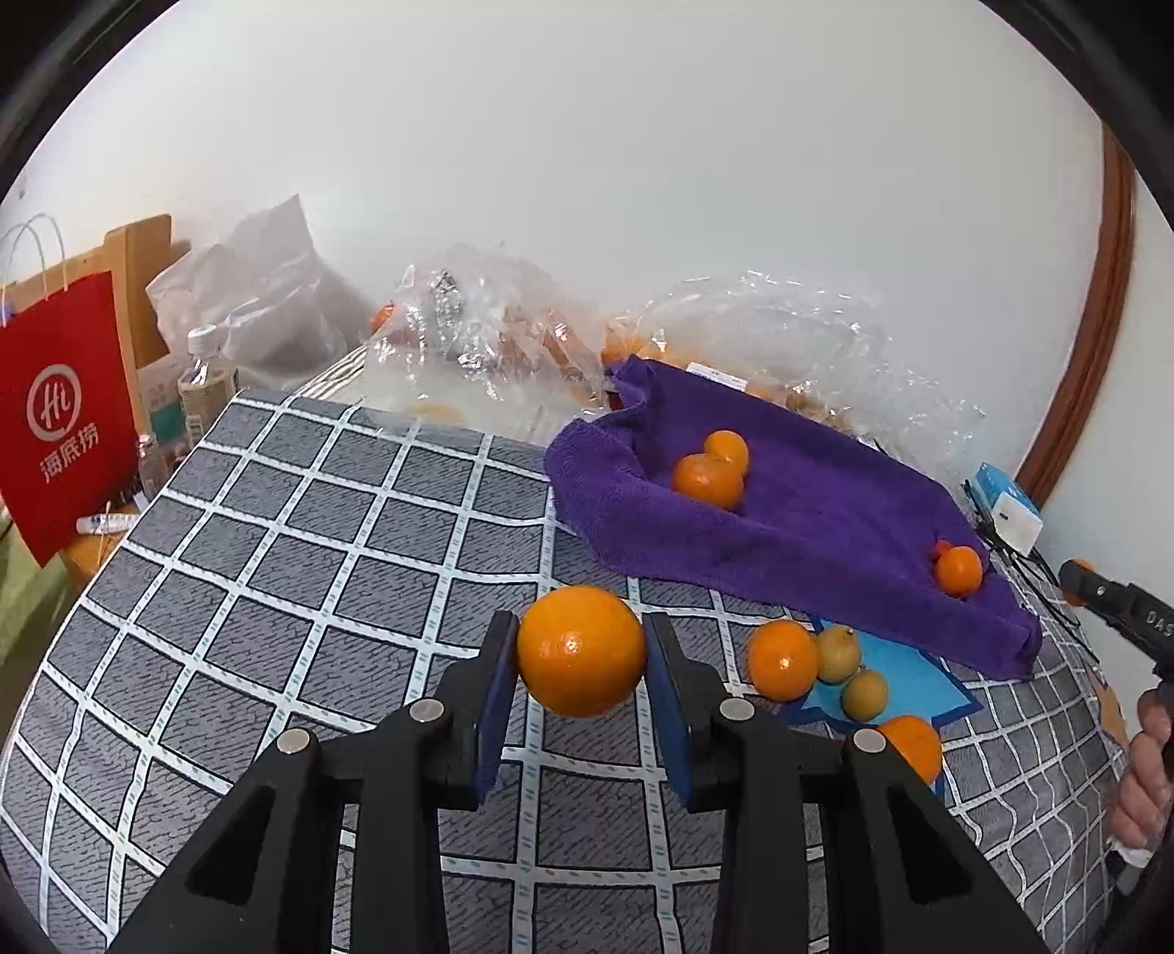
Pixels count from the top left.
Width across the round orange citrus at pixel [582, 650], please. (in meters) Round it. 0.03 meters
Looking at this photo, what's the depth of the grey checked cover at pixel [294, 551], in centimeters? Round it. 17 centimeters
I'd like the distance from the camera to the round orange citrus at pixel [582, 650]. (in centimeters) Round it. 10 centimeters
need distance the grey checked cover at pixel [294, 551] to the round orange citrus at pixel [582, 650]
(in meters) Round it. 0.14 meters
